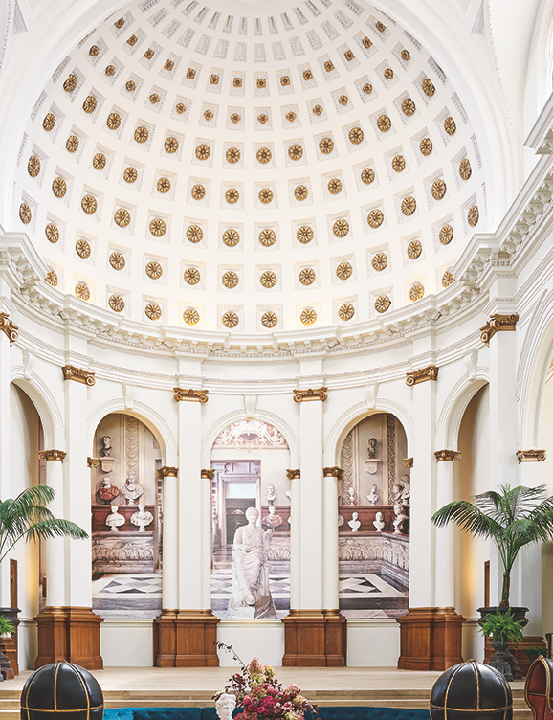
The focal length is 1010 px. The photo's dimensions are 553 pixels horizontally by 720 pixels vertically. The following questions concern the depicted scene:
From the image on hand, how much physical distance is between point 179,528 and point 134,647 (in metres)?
3.18

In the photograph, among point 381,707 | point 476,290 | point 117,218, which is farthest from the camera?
point 117,218

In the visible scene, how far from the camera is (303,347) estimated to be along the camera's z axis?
2738cm

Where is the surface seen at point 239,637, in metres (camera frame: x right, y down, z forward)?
(-0.95, 7.13, 25.79)

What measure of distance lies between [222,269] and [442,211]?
653 centimetres

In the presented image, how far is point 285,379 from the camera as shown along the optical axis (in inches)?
1089

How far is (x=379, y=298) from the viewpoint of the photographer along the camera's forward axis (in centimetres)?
2695

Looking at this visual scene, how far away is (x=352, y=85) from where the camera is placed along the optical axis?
25.8 m

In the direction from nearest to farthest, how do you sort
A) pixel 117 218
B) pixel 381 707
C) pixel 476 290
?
pixel 381 707 → pixel 476 290 → pixel 117 218

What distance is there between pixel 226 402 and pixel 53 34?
1083 cm

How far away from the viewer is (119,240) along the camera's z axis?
87.7 feet

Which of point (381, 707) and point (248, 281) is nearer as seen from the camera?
point (381, 707)

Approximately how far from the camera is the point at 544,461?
21.6 metres

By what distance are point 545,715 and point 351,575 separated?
15.2 m

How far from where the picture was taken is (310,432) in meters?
26.9

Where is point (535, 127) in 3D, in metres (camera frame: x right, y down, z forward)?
(4.21, -3.77, 16.59)

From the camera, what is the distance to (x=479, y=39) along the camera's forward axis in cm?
2090

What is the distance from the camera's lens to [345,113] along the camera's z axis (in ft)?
86.5

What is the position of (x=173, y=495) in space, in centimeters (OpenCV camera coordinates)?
(-270, 356, 2636)

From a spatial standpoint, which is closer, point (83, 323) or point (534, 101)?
point (534, 101)

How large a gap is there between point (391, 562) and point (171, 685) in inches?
358

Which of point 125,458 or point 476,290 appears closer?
point 476,290

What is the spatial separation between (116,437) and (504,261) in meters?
11.6
